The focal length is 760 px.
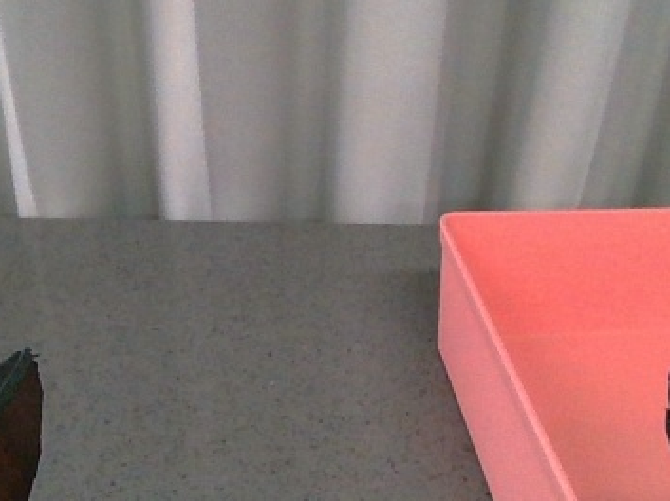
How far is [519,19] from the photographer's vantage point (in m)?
0.64

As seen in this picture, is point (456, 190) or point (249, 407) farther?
point (456, 190)

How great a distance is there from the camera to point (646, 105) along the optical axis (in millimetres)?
688

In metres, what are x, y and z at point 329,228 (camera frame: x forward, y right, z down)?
(0.695, -0.006, -0.021)

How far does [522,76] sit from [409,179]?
0.13 m

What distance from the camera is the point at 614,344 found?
56.9cm

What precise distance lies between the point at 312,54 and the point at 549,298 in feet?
0.92

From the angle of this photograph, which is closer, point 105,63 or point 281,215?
point 105,63

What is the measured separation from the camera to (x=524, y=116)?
0.68 metres

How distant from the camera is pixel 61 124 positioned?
0.65 m

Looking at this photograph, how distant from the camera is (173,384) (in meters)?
0.51

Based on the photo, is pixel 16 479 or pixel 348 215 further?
pixel 348 215

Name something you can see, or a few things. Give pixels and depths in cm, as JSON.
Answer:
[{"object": "bin", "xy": [619, 371], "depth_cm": 54.5}]

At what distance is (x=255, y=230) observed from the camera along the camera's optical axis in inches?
27.19

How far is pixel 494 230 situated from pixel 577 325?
110 mm

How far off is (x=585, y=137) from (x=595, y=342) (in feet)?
0.64

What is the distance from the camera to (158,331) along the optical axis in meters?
0.56

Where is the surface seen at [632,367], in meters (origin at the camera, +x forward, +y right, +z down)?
(0.550, 0.208, 0.081)
